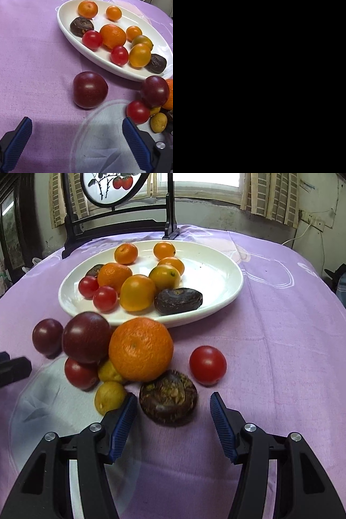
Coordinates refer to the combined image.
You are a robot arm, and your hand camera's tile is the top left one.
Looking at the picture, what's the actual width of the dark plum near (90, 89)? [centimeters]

The dark plum near (90, 89): about 3.9 centimeters.

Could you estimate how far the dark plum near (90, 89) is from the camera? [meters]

The dark plum near (90, 89) sits about 0.131 meters away.

